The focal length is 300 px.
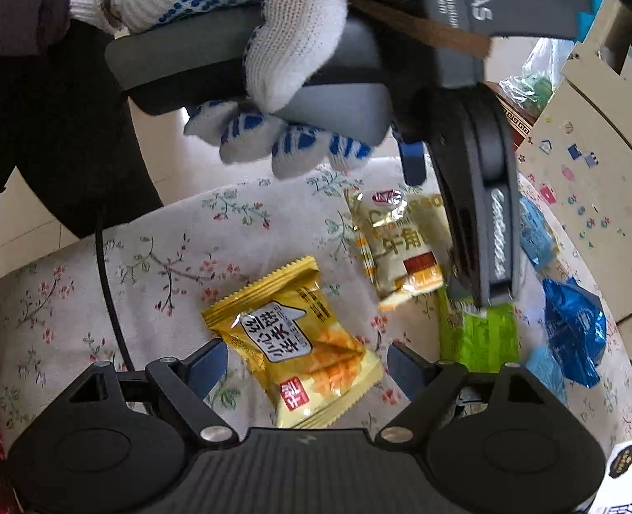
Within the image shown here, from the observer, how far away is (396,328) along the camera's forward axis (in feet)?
0.577

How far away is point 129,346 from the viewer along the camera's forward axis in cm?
14.2

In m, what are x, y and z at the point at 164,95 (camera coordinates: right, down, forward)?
(-0.061, -0.067, 0.101)

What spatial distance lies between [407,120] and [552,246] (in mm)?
240

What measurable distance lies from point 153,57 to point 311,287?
0.451ft

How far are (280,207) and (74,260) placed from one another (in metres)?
0.153

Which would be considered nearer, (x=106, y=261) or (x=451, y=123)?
(x=451, y=123)

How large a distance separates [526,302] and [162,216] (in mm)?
288

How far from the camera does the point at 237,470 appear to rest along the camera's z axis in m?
0.044

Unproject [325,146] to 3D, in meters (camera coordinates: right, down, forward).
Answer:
(0.004, -0.047, 0.125)

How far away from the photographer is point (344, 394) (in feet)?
0.476

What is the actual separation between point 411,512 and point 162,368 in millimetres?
78

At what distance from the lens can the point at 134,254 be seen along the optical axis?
0.172 m

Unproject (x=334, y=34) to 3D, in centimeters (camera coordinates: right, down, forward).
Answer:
(0.6, -7.1, 7.9)

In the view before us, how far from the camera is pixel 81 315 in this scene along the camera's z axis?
0.472 feet

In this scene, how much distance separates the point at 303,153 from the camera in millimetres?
117

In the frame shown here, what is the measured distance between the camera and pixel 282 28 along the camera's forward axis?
0.243ft

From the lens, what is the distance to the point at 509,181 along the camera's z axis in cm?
8.3

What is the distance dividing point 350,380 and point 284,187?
5.64 inches

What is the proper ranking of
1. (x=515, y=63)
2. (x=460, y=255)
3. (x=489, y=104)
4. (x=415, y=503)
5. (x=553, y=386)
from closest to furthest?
(x=415, y=503)
(x=489, y=104)
(x=460, y=255)
(x=553, y=386)
(x=515, y=63)

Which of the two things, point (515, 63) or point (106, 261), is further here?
point (515, 63)

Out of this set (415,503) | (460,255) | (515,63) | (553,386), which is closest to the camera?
(415,503)

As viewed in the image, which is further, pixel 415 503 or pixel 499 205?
pixel 499 205
